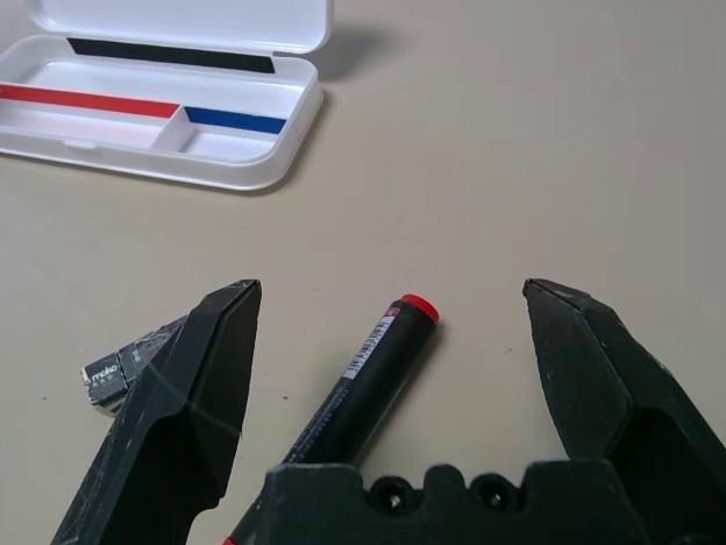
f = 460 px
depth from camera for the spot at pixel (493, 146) I'd say 0.21 m.
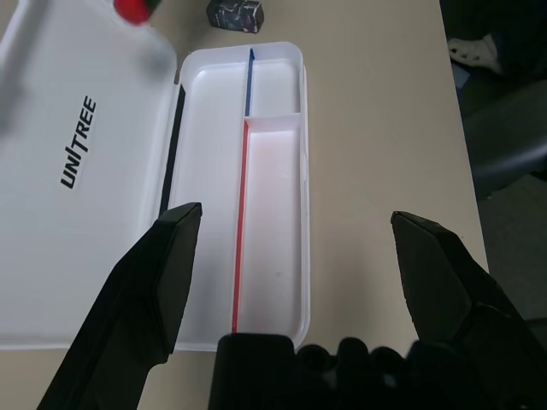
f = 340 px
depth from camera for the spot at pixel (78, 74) I'd say 0.18 m.
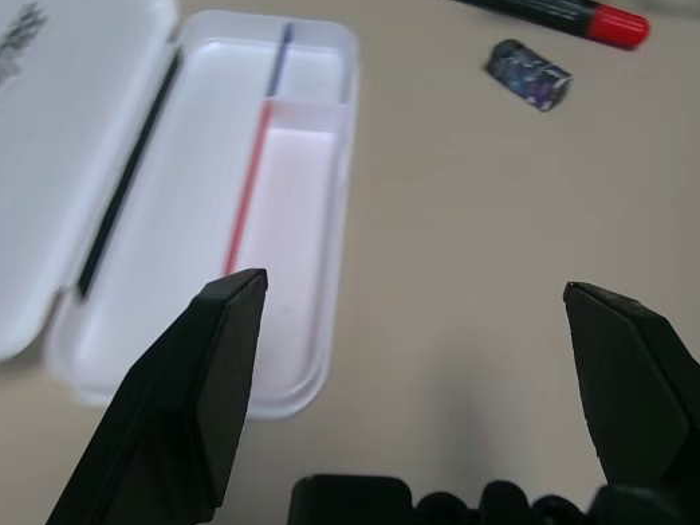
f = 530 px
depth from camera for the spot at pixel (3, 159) I'd say 0.17 m.
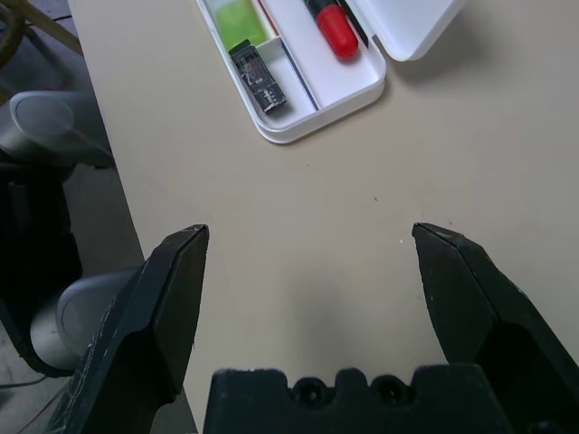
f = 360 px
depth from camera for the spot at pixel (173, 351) I'd say 0.08 m.
